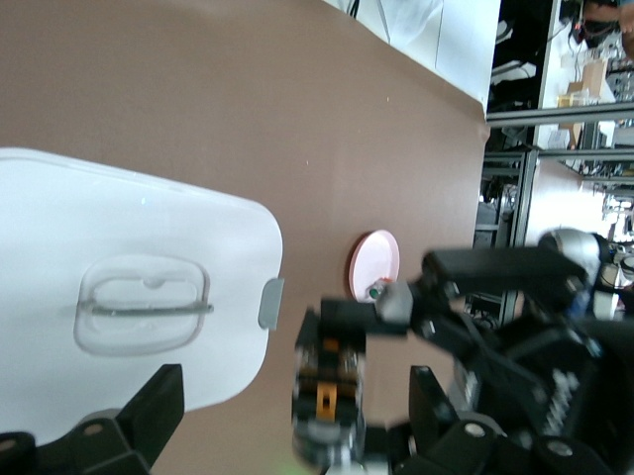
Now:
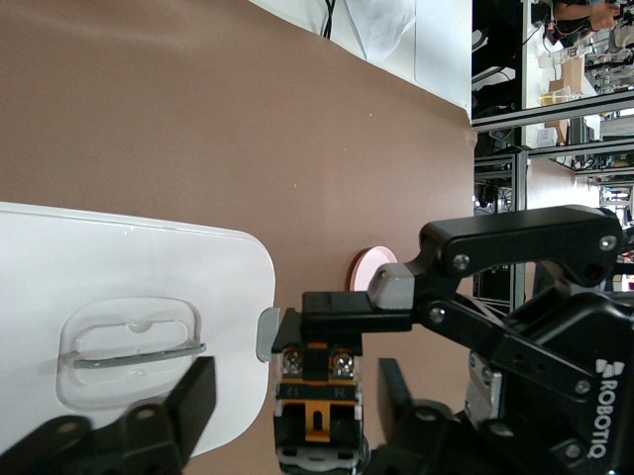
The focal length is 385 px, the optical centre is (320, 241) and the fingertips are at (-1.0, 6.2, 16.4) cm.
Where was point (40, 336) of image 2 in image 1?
[62, 282]
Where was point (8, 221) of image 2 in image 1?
[40, 169]
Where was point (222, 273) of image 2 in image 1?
[233, 240]
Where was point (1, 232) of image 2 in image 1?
[34, 179]
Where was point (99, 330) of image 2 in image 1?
[116, 282]
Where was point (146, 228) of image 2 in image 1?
[165, 189]
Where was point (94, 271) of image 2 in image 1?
[115, 226]
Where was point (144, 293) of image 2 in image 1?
[159, 252]
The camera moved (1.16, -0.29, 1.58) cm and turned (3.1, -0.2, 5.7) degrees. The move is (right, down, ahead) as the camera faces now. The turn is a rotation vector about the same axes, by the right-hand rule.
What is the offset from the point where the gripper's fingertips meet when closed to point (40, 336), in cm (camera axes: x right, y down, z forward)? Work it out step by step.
Same point in image 1: (62, 282)
Lens distortion: small
Without the rotation = (62, 282) rotated by (-3.1, 0.2, -5.7) degrees = (68, 329)
Shift in x = 68 - 40 = 28 px
Pixels from centre = 68 - 320 = -252 px
Depth = (focal length * move right - pixels from centre * move ahead) / shift = (385 * 1.16 - (-252) * 1.58) / 28 = (446.6 - (-398.16)) / 28 = 844.76 / 28 = 30.2 cm
Right of the camera: about -22.2 cm
Down from the camera: about 7.6 cm
From the fingertips = (right, down, depth) - fingertips = (-22.2, 7.6, 30.2) - (-1.0, 6.2, 16.4) = (-21.2, 1.4, 13.8) cm
If I closed now, would that point be between the fingertips? no
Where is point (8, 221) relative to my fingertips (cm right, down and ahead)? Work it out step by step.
Same point in image 1: (40, 169)
Lens distortion: small
Without the rotation = (40, 169) rotated by (-3.1, 0.2, -5.7) degrees = (39, 218)
Shift in x = 39 - 8 = 31 px
Pixels from centre = 39 - 320 = -281 px
Depth = (focal length * move right - pixels from centre * move ahead) / shift = (385 * 1.16 - (-281) * 1.58) / 31 = (446.6 - (-443.98)) / 31 = 890.58 / 31 = 28.7 cm
Right of the camera: about -23.5 cm
Down from the camera: about -1.6 cm
From the fingertips = (right, down, depth) - fingertips = (-23.5, -1.6, 28.7) - (-1.0, 6.2, 16.4) = (-22.5, -7.8, 12.3) cm
If I closed now, would that point be between the fingertips? no
